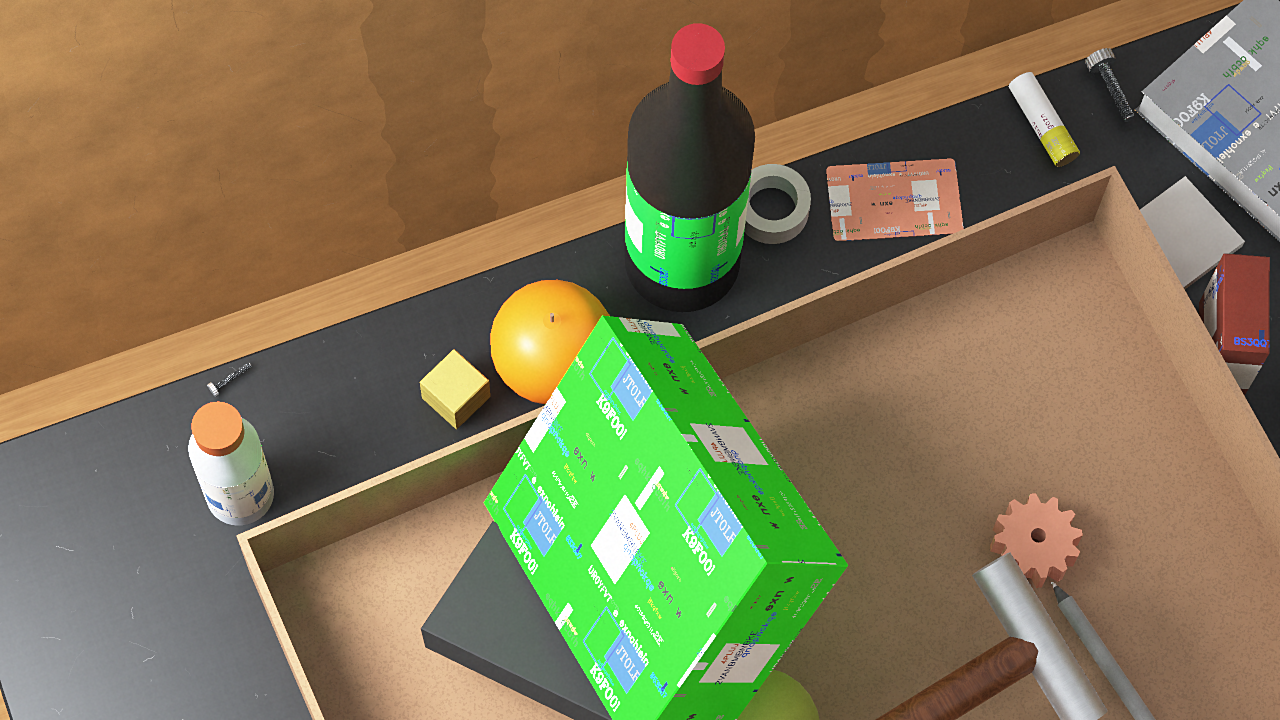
(1) Of the two, the spot at pixel <442, 278> and the card at <894, 199>, which one is farther back? Reply in plain English.
Solution: That's the spot at pixel <442, 278>.
(2) Of the two, the gear at <1042, 529> and the spot at pixel <265, 148>, which one is farther back? Reply in plain English.
Solution: That's the spot at pixel <265, 148>.
(3) Of the two, the spot at pixel <43, 386> and the spot at pixel <254, 631>, which one is farther back? Reply in plain English.
Solution: That's the spot at pixel <43, 386>.
(4) Of the two, the spot at pixel <793, 148> and the spot at pixel <848, 373>, which one is farther back? Reply in plain English.
Solution: That's the spot at pixel <793, 148>.
(5) Of the two, the spot at pixel <257, 255> and the battery at <1044, 119>, which one is farther back? Reply in plain English.
Solution: That's the spot at pixel <257, 255>.
